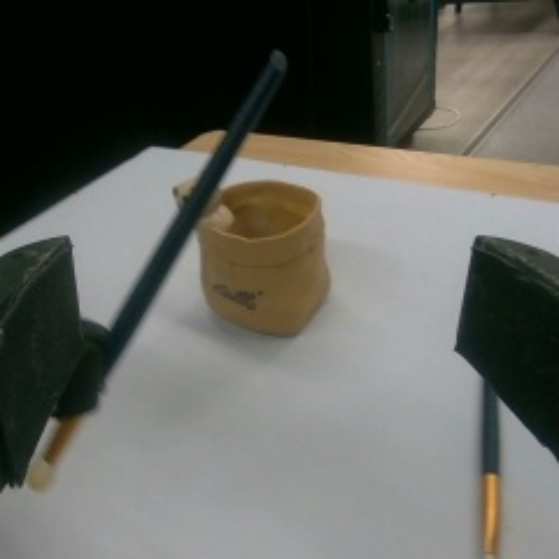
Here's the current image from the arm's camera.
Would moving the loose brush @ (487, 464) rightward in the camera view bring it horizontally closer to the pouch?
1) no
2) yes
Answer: 1
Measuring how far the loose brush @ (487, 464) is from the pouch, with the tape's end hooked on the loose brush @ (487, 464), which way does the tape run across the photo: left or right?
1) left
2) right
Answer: 1
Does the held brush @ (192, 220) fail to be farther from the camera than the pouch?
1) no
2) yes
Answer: 2
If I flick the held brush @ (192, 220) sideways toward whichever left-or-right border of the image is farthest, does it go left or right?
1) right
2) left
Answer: 1
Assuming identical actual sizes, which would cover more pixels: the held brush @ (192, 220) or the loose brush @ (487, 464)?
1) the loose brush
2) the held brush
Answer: 2
